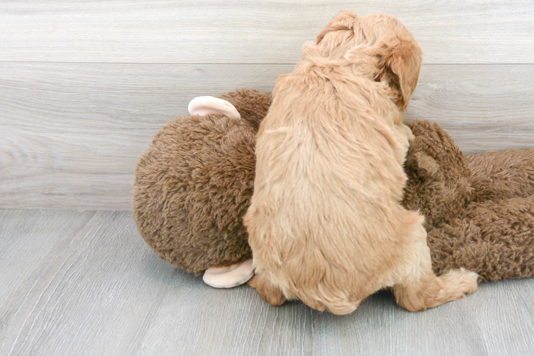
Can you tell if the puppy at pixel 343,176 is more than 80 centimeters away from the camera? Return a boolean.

False

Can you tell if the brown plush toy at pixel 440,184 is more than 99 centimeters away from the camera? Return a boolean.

False

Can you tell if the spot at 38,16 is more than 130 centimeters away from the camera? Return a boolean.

False

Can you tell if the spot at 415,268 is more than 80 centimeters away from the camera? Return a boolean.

False

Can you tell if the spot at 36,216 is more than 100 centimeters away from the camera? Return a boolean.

False

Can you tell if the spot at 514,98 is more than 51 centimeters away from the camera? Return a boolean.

True

